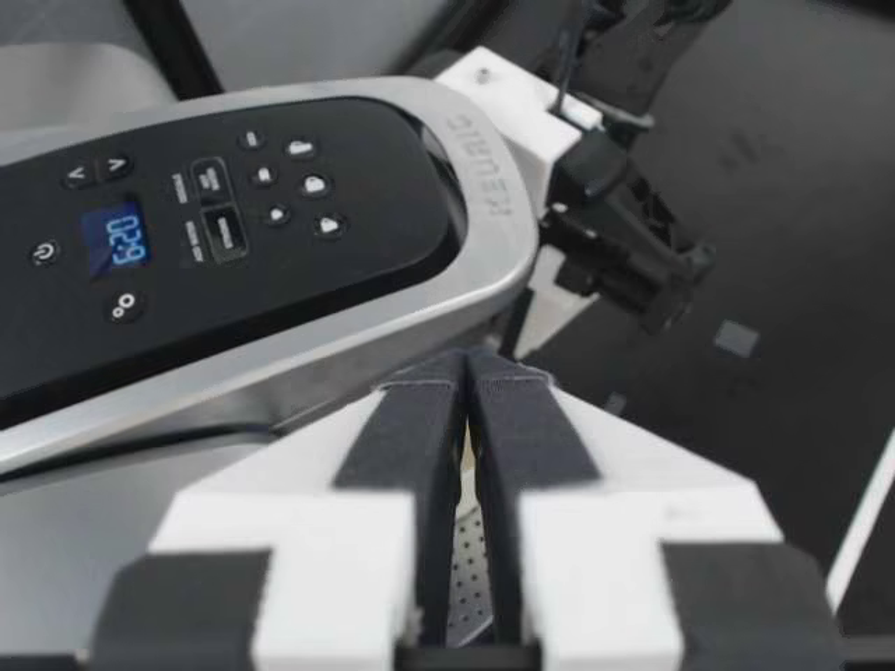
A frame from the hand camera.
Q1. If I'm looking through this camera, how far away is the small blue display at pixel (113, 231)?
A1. 259 millimetres

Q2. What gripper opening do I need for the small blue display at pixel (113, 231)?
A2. 17 millimetres

